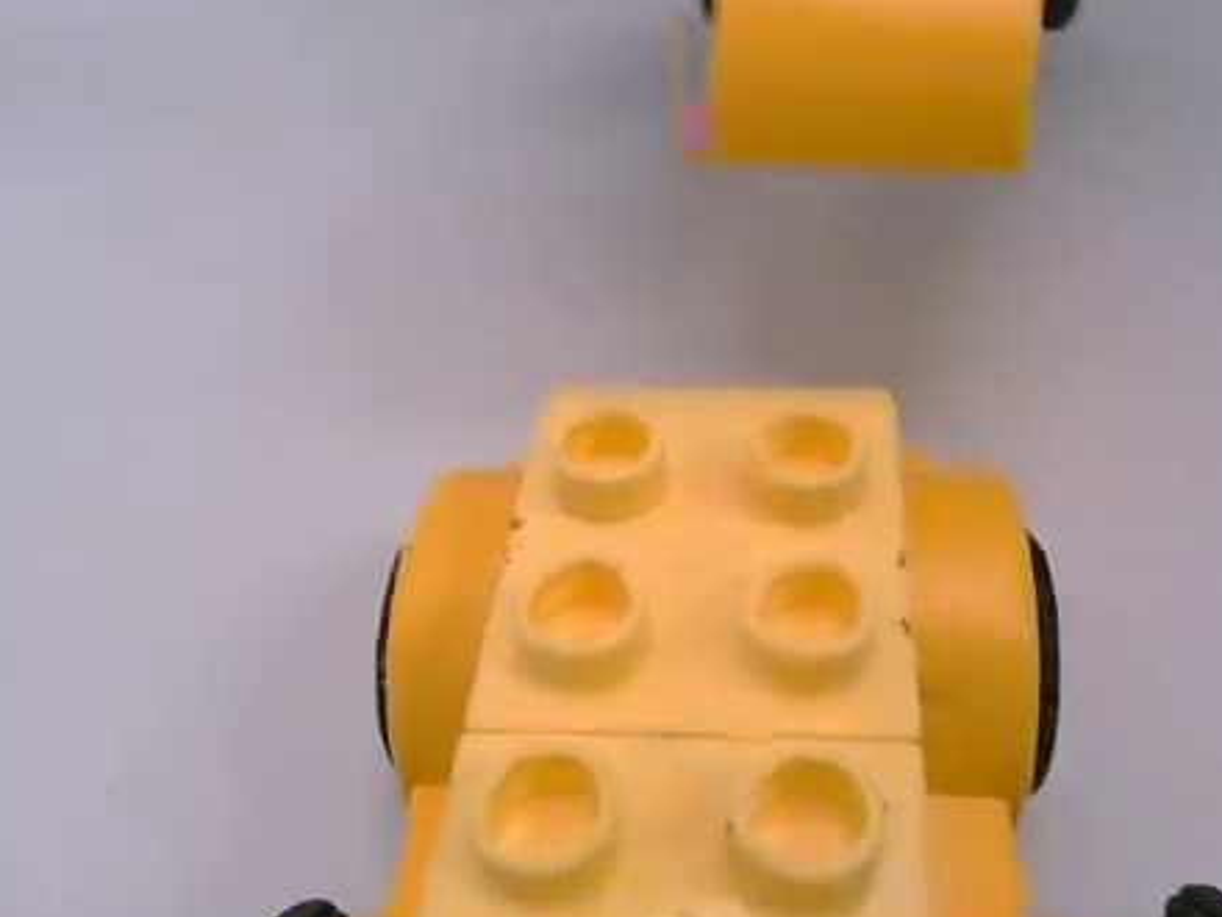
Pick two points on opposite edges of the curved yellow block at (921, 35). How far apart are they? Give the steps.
Physical size: about 3.2 cm
Edge pixels: (718, 29), (1040, 39)
Apparent size = sqrt((1040 - 718)^2 + (39 - 29)^2) = 322 px
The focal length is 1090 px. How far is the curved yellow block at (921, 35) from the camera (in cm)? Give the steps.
Distance = focal length * physical size / apparent size = 1090 * 3.2 / 322 = 10.8 cm
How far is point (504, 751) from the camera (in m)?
0.07
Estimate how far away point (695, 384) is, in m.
0.16
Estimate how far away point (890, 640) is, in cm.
7.9
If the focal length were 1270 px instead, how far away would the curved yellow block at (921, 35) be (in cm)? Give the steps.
Distance = focal length * physical size / apparent size = 1270 * 3.2 / 322 = 12.6 cm
